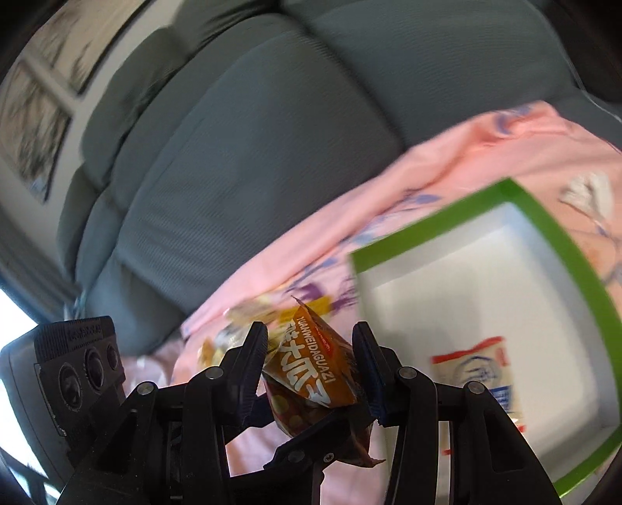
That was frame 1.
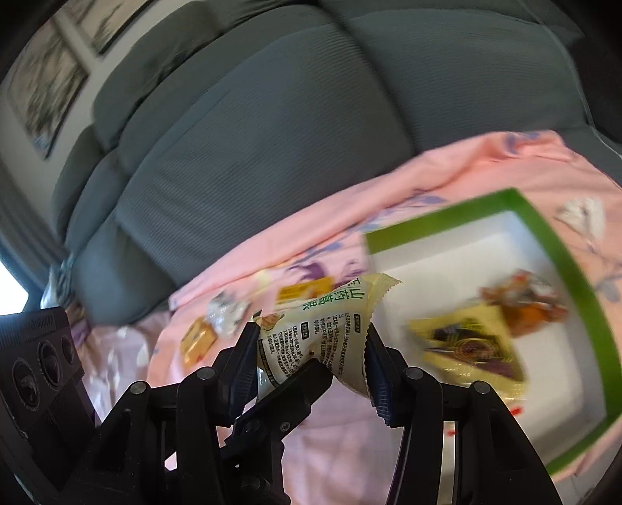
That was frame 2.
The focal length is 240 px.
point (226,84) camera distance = 13.1 inches
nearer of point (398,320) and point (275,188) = Point (398,320)
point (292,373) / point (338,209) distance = 12.7 inches
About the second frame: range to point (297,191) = 16.1 inches
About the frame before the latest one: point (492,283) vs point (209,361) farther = Point (209,361)
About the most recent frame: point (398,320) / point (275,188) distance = 11.8 inches
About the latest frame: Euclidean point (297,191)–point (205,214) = 7.6 inches
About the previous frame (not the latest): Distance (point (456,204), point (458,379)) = 6.4 inches
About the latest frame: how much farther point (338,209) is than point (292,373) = 11.2 inches
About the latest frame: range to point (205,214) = 17.3 inches
